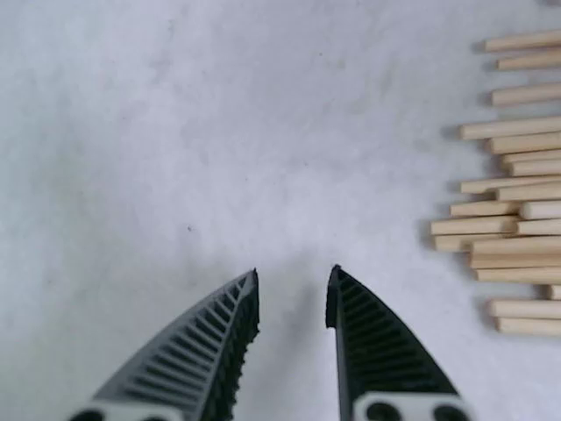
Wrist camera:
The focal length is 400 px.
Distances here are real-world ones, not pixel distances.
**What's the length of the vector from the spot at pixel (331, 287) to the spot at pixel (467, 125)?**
around 2.5 in

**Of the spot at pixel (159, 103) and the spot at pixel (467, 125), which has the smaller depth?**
the spot at pixel (467, 125)

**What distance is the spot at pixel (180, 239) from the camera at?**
around 5.3 in

